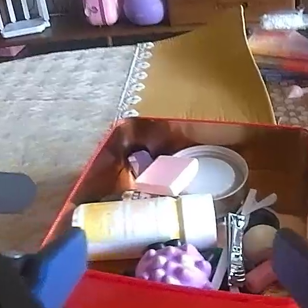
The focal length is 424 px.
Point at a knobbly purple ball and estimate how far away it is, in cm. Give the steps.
Pixel: (174, 266)
Opposite edges: (141, 258), (211, 268)
Size in the image = sqrt((211 - 141)^2 + (268 - 258)^2) = 71 px
Actual size ≈ 4.8 cm
Depth = focal length * actual size / size in the image = 424 * 4.8 / 71 = 28.7 cm
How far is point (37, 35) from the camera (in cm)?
177.1
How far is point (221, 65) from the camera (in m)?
0.582
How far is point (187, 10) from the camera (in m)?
1.626
